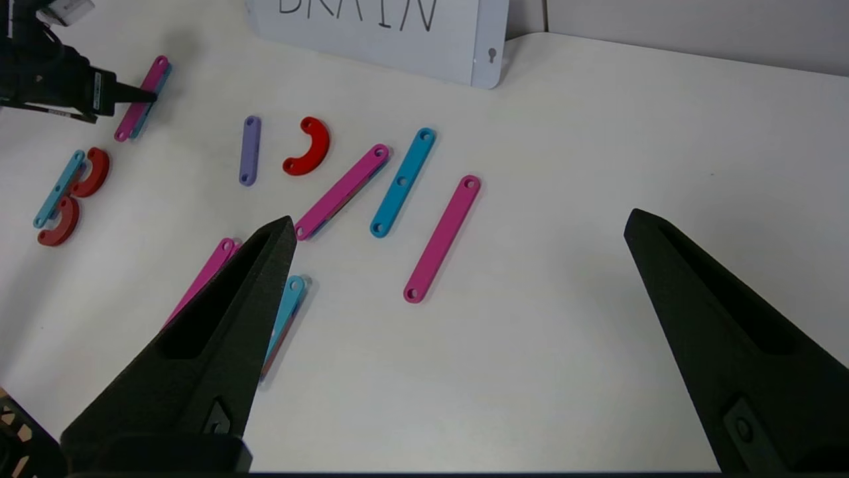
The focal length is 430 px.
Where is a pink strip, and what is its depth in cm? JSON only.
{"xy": [464, 196], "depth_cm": 39.7}
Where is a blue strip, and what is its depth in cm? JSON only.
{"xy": [426, 137], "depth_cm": 43.4}
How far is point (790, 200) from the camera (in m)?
0.321
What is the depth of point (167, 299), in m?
0.483
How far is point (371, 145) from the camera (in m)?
0.453
